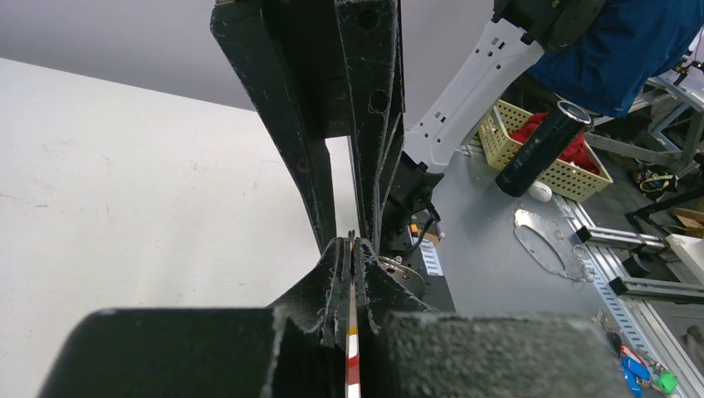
Operator: With columns numbered from the left edge, is the column shift that would bring the black torch to the centre positive or negative?
Robot: negative
Operator: On which side should I place a label so it sits over the black torch, left or right?
Robot: right
Operator: Which side of the frame should the arm head for if it wants to avoid the yellow basket @ (573, 182): left or right?
Robot: left
